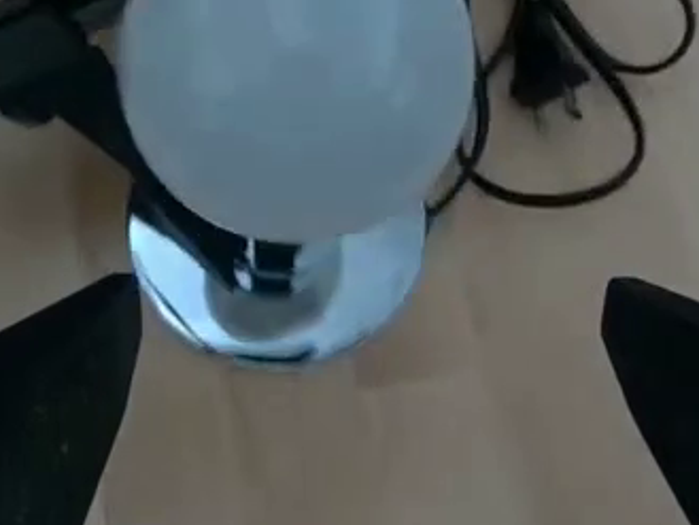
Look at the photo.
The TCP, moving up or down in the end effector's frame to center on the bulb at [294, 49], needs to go 1.5 inches up.
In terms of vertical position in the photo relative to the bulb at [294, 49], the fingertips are further down.
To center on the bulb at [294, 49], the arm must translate left.
